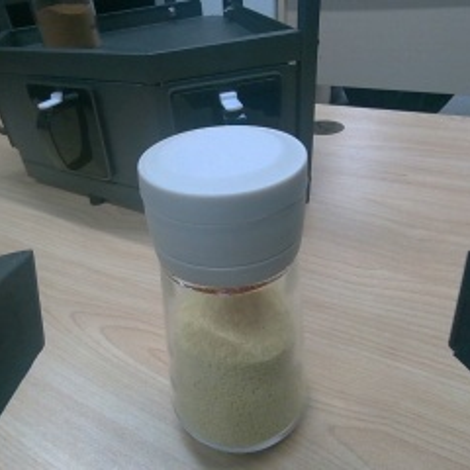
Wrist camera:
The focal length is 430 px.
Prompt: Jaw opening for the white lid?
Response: 6.1 cm

